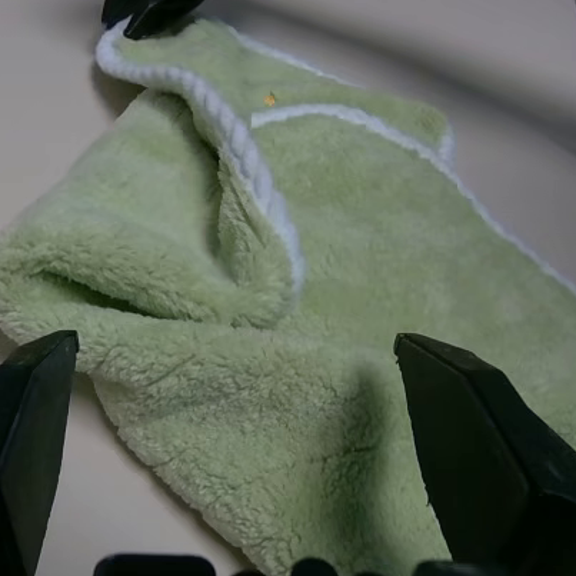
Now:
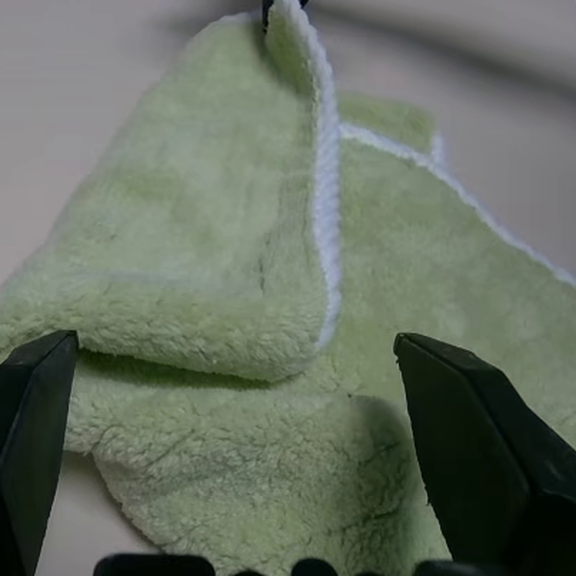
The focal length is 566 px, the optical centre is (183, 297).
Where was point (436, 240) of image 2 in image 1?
[432, 226]
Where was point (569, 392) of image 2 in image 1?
[544, 372]
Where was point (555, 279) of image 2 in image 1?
[541, 272]
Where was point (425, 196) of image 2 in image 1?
[425, 185]
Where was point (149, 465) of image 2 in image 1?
[149, 384]
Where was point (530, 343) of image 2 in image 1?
[512, 326]
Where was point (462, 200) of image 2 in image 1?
[460, 193]
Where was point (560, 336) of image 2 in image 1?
[541, 323]
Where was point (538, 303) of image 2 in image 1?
[523, 292]
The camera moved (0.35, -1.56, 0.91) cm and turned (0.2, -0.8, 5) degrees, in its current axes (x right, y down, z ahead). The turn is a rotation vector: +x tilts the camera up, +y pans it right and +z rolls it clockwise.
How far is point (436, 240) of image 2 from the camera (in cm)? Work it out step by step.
In image 1: (432, 226)
Lens distortion: small
With the camera's turn undone = (432, 226) rotated by (-0.2, 0.8, -5) degrees = (434, 206)
Disparity in y = 206 - 240 = -34 px
Pixels from centre = 206 - 297 = -91 px
Depth = (focal length * move down - pixels from centre * move ahead) / disparity = (566 * (-1.56) - (-91) * 0.91) / (-34) = (-882.96 - (-82.81)) / (-34) = -800.15 / (-34) = 23.5 cm
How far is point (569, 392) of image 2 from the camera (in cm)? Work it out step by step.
In image 1: (544, 372)
Lens distortion: small
With the camera's turn undone = (544, 372) rotated by (-0.2, 0.8, -5) degrees = (561, 342)
Disparity in y = 342 - 392 = -50 px
Pixels from centre = 342 - 297 = 45 px
Depth = (focal length * move down - pixels from centre * move ahead) / disparity = (566 * (-1.56) - 45 * 0.91) / (-50) = (-882.96 - 40.95) / (-50) = -923.91 / (-50) = 18.5 cm
